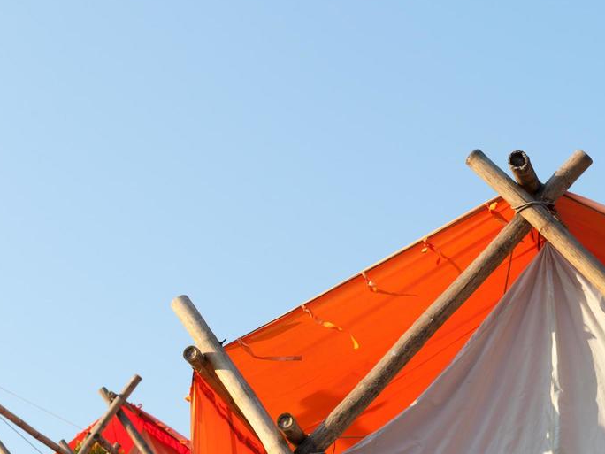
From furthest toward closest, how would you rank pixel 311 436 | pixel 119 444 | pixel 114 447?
1. pixel 119 444
2. pixel 114 447
3. pixel 311 436

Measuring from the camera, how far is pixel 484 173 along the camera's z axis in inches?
363

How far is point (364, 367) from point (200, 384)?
1330 millimetres

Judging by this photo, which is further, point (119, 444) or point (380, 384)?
point (119, 444)

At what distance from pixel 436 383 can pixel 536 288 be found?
1.07 metres

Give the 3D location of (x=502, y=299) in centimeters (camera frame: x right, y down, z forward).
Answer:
(154, 56, 965)

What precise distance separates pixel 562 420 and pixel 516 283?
1112 millimetres

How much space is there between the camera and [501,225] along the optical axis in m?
9.65

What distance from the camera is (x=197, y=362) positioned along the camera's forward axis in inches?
370

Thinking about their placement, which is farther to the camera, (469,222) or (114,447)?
(114,447)

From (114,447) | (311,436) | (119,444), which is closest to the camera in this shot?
(311,436)

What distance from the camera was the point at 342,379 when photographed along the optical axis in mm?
10202

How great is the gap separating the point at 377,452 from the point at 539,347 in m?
1.48

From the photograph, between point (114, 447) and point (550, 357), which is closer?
point (550, 357)

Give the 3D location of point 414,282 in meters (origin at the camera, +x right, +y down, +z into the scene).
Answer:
(0.88, 0.44, 9.91)

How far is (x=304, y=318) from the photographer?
32.3 ft

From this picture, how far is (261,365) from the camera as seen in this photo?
1002 centimetres

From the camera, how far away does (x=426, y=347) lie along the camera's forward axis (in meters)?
10.3

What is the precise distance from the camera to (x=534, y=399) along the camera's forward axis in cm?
950

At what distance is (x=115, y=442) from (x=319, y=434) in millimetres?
14299

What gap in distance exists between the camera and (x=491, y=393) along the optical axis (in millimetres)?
9657

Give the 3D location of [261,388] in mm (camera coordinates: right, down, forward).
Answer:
(-323, 1287, 10102)

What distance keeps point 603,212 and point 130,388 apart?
10147mm
